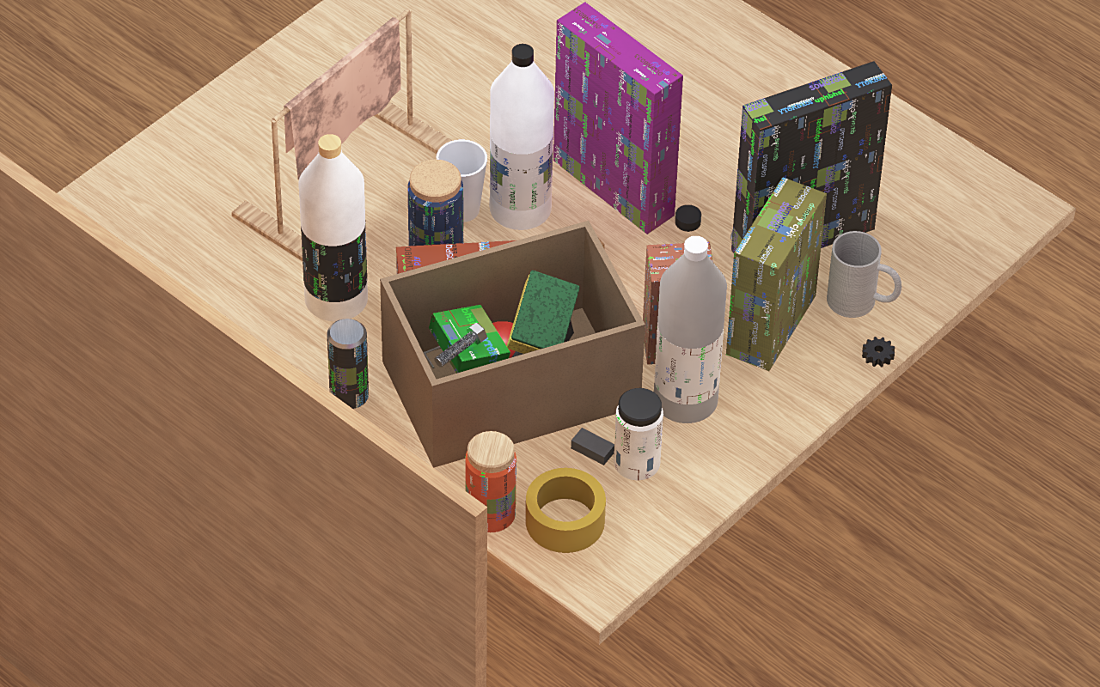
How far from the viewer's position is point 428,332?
5028 mm

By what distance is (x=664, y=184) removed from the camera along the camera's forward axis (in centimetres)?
516.2

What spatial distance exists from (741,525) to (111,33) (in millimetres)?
1519

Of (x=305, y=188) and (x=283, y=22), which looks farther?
(x=283, y=22)

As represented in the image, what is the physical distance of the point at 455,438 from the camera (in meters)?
4.901

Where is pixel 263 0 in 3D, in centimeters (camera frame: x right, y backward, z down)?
(-50.7, -653.0, -60.7)

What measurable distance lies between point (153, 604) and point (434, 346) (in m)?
0.526

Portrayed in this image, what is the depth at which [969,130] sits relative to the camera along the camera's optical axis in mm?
6348

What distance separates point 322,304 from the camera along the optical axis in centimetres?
507.4

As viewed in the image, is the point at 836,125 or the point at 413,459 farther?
the point at 836,125

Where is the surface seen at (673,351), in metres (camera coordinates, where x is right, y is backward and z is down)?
(0.163, -4.884, 0.011)

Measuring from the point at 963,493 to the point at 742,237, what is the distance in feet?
2.879

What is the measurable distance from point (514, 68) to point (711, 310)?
464mm

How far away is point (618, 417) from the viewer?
4.849m

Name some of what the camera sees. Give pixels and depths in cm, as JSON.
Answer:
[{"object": "box", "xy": [617, 117], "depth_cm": 510.3}, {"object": "bolt", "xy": [461, 344], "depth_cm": 489.2}]

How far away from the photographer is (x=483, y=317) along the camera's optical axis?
496.3cm

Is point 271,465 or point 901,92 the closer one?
point 271,465

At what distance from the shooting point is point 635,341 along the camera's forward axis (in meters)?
4.895
